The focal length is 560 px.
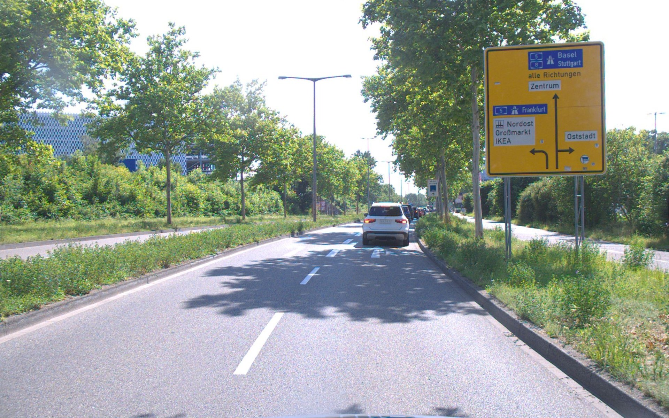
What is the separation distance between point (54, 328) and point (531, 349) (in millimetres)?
5726

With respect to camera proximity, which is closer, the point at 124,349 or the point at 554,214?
the point at 124,349

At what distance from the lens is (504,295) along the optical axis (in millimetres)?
8388

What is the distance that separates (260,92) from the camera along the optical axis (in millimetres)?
52533

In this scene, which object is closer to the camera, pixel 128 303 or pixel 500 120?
pixel 128 303

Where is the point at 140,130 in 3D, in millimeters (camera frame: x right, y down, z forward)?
(-13169, -4707, 37090)

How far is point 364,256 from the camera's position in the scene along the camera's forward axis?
17.5 meters

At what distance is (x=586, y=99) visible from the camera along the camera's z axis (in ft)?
45.3

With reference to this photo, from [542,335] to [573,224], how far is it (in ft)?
103

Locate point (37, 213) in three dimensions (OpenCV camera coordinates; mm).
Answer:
(-22185, 523, 41234)

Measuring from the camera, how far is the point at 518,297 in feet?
25.3

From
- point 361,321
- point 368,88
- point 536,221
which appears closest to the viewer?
point 361,321

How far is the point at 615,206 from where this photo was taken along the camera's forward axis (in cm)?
2886

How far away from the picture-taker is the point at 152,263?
11.2 metres

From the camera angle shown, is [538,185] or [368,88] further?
[538,185]

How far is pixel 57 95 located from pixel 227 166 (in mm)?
24383

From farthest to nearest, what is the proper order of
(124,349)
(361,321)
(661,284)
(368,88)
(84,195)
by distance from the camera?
(84,195)
(368,88)
(661,284)
(361,321)
(124,349)

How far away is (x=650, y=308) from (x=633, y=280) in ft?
10.8

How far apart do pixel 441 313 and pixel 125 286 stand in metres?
5.42

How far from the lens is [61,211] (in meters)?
43.2

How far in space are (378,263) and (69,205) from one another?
37.9 m

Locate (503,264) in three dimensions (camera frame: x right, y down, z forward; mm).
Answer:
(3639, 1245, 12508)

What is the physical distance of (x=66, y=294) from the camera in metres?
8.21
